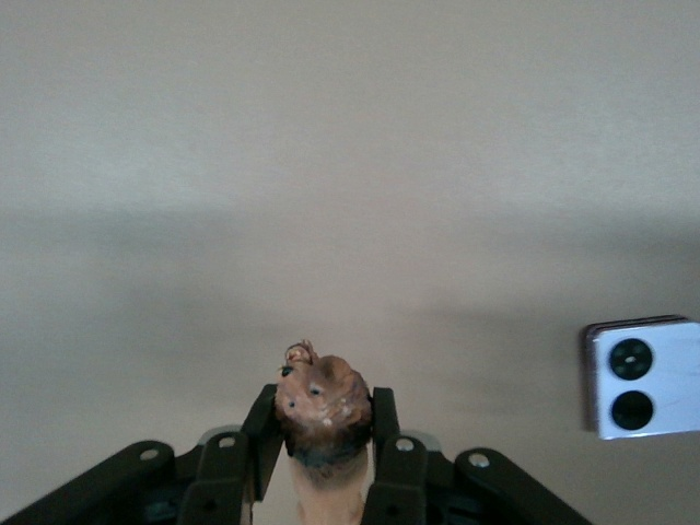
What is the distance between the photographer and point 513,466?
0.355ft

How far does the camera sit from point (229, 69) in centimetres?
29.8

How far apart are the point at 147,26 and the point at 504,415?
388mm

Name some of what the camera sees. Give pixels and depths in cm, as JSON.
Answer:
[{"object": "lion statue", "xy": [323, 407], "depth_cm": 13.1}]

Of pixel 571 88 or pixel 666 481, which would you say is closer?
pixel 571 88

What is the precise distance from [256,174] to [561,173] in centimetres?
21.7

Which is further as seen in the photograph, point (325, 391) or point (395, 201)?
point (395, 201)

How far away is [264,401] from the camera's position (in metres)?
0.145

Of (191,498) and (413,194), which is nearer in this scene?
(191,498)

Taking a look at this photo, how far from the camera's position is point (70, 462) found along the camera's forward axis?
355mm

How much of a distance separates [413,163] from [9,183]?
0.306 m

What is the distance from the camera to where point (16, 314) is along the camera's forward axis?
0.337 meters

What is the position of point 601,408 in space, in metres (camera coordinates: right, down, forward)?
(0.179, 0.102, 0.304)

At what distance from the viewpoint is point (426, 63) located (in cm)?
29.0

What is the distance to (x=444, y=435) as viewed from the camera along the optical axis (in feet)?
1.088

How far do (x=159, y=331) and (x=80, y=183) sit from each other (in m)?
0.127

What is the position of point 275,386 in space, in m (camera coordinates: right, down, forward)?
(-0.030, 0.045, 0.160)

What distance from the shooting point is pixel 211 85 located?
0.986 feet
